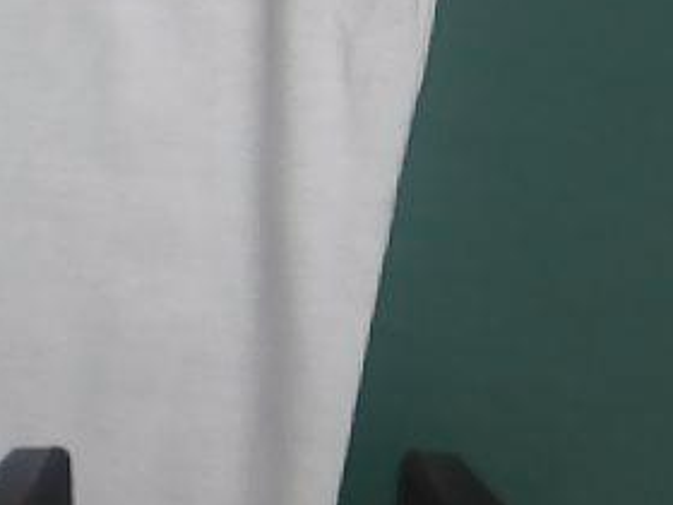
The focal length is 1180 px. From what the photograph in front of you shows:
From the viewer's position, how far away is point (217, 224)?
251 millimetres

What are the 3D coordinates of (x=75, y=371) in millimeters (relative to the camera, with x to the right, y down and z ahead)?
(-55, 25, 248)

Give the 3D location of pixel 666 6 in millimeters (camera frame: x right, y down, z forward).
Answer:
(73, -55, 273)

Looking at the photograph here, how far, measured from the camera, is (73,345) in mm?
249

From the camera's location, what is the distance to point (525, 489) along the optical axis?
0.26 meters

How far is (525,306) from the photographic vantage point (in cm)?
26.2

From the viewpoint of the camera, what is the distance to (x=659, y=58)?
0.889 feet

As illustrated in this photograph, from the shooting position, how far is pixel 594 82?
0.885 ft

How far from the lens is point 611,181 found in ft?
0.87

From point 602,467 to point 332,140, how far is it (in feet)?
0.29

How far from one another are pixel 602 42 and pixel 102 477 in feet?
0.47

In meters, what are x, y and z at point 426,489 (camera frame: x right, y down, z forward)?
(0.008, 0.021, 0.110)

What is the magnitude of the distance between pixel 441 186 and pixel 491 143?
1.5cm

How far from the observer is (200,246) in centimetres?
25.0

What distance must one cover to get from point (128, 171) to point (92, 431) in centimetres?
5.6

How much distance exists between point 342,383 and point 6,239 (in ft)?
0.26

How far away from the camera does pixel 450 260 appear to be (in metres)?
0.26

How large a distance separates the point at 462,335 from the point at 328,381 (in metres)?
0.03
